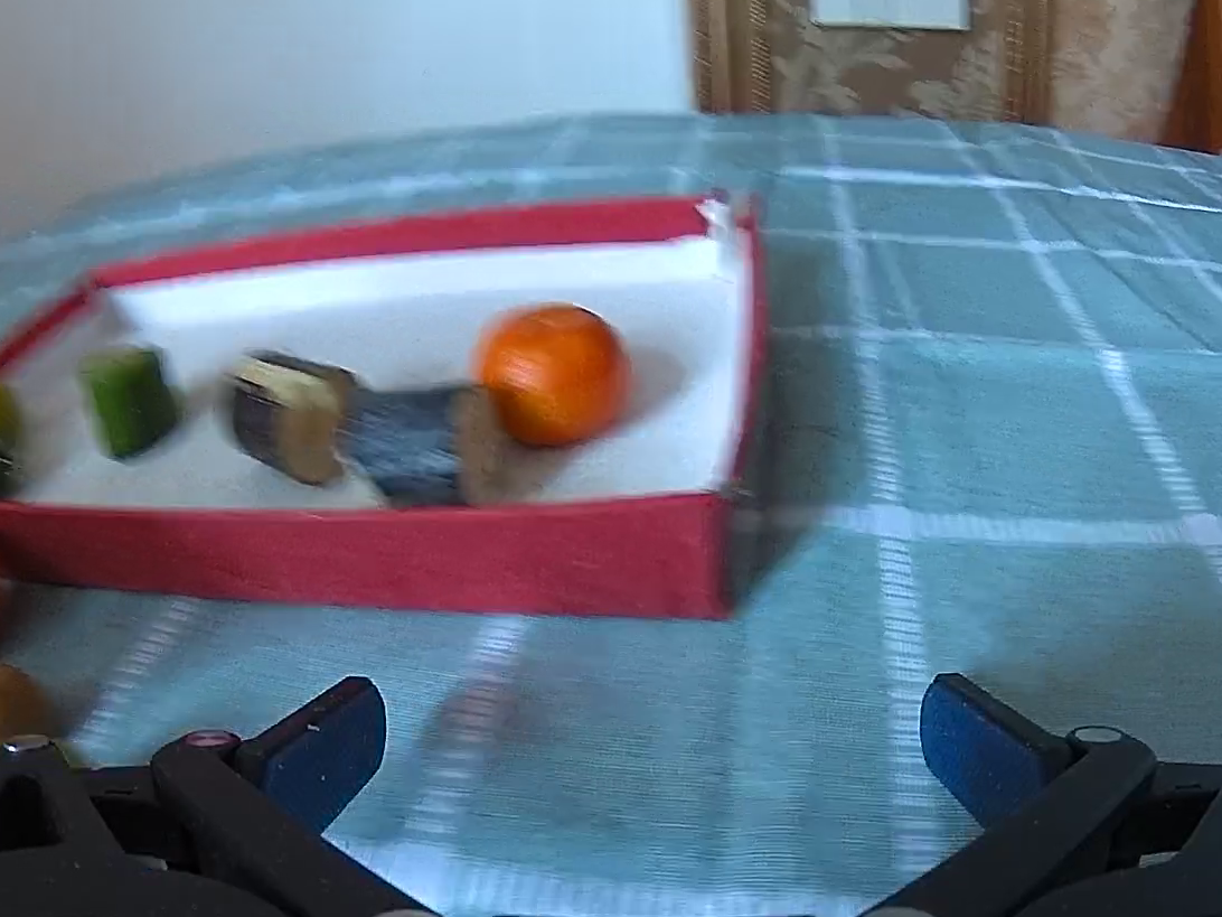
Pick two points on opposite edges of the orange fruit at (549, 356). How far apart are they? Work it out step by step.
Real span: about 4.0 cm
Edges: (538, 307), (571, 444)
Span in pixels = sqrt((571 - 538)^2 + (444 - 307)^2) = 141 px
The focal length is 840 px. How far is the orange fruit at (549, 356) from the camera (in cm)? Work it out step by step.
Distance = focal length * real span / span in pixels = 840 * 4.0 / 141 = 23.8 cm
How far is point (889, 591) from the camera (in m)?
0.185
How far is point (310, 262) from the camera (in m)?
0.330
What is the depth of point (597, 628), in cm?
18.2
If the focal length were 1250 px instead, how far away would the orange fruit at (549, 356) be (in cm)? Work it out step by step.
Distance = focal length * real span / span in pixels = 1250 * 4.0 / 141 = 35.5 cm
